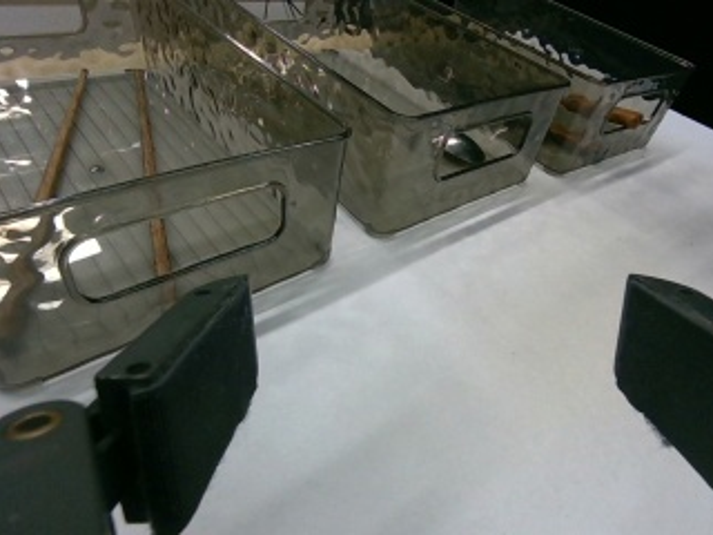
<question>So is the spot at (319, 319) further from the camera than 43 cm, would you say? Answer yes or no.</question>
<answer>No</answer>
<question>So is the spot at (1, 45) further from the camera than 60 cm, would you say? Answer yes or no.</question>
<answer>No</answer>
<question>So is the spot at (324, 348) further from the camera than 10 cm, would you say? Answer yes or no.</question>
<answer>Yes</answer>
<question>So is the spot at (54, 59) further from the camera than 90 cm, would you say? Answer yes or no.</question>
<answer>No</answer>
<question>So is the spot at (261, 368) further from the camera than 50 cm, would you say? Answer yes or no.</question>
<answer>No</answer>
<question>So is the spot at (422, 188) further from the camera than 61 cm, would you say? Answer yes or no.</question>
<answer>No</answer>
